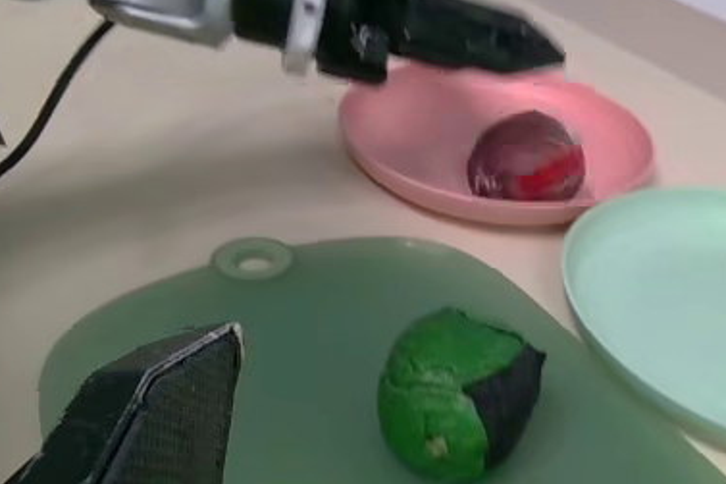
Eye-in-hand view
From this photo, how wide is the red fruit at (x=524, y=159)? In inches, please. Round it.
2 in
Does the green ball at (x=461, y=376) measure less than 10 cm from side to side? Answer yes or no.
Yes
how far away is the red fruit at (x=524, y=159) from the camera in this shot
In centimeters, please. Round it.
39 cm
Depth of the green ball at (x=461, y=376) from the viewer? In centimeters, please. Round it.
24 cm
